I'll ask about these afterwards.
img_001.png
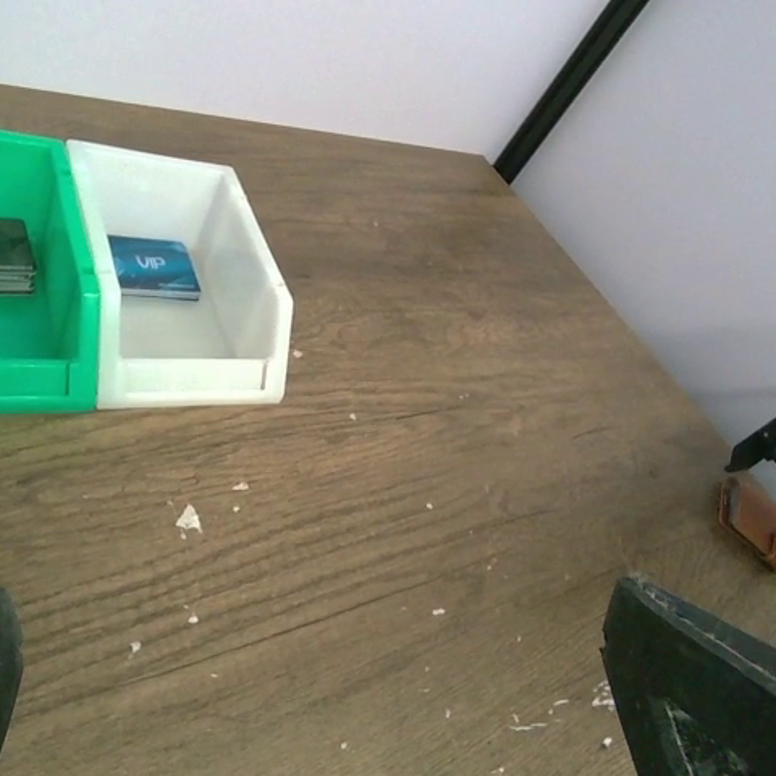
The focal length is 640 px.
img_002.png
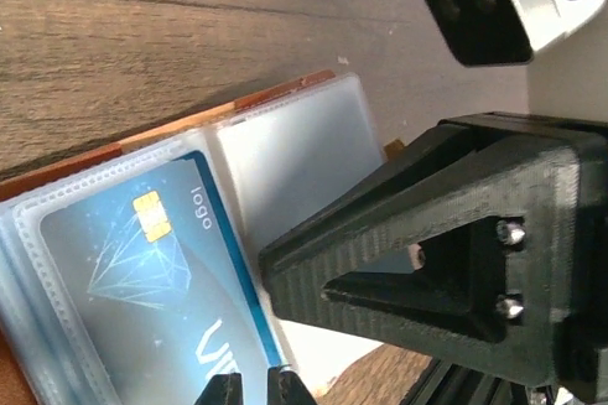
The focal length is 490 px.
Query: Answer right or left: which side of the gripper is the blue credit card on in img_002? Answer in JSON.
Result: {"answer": "left"}
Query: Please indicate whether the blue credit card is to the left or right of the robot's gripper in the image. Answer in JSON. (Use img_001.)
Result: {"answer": "left"}
